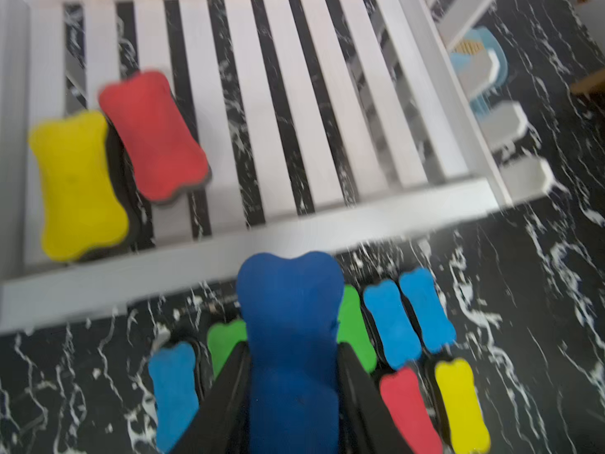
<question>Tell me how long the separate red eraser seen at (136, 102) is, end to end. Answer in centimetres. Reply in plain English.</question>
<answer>The estimated length of the separate red eraser seen at (136, 102) is 6.9 centimeters.</answer>
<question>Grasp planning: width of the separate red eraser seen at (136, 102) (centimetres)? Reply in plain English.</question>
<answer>To grasp the separate red eraser seen at (136, 102), the gripper must open about 3.2 centimeters.</answer>
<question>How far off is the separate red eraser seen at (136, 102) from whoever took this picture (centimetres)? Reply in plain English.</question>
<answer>The picture puts the separate red eraser seen at (136, 102) at a depth of 14.9 centimeters.</answer>
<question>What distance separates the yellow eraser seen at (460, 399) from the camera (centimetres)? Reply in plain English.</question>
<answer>The camera is separated from the yellow eraser seen at (460, 399) by 25.6 centimeters.</answer>
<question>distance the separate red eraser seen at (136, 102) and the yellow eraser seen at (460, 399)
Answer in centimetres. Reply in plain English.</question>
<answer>Measured in 3D, the distance from the separate red eraser seen at (136, 102) to the yellow eraser seen at (460, 399) is 34.2 centimeters.</answer>
